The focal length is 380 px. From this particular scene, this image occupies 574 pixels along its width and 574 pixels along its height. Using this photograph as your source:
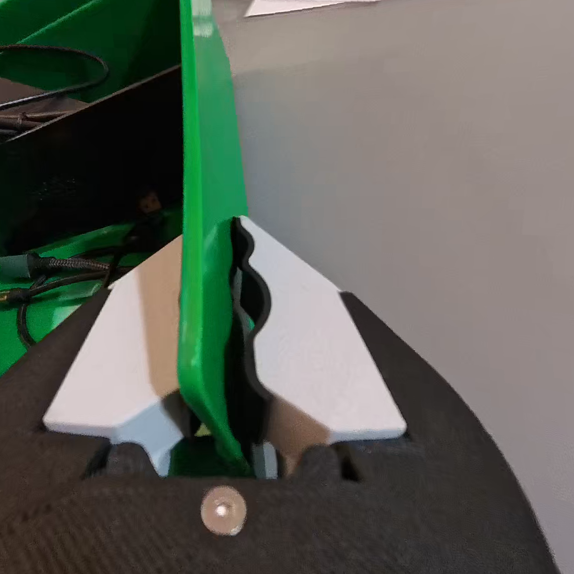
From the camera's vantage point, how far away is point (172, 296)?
0.293 feet

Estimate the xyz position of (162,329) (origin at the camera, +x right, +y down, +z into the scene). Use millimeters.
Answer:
(-28, 9, 81)

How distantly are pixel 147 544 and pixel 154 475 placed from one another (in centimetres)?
1.0

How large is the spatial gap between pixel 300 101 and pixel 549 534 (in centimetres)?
24.2

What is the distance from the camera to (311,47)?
0.880ft

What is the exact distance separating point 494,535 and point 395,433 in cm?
1.7

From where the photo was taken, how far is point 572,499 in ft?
0.49

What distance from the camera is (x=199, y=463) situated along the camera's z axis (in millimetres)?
109

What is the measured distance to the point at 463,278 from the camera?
18.3cm

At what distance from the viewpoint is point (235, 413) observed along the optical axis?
10.0 centimetres

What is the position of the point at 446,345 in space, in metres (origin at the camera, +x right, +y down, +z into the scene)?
(0.064, 0.023, 0.174)

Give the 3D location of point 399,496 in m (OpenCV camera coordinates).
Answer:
(0.015, 0.030, 0.062)

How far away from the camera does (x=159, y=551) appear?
0.05 meters

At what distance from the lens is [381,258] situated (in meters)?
0.19

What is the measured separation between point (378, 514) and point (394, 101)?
0.764 ft

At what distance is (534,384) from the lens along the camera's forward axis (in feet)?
0.54
